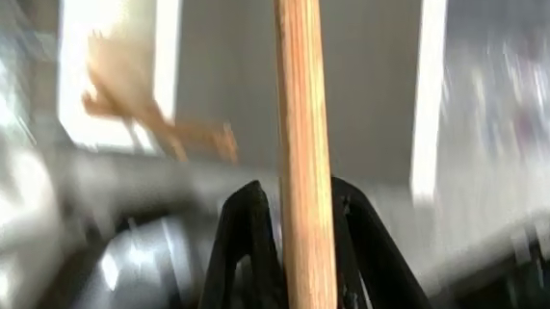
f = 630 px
What's the camera's distance to point (x=93, y=214)? Tell me briefly.
Answer: Approximately 105.7 centimeters.
Estimate the distance between the camera and point (x=118, y=199). Answer in a sentence.
Answer: I'd say 108.0 centimeters.
how far away is point (x=75, y=185) from the camera in this shot
Tell me briefly.
Answer: About 104.1 centimeters.
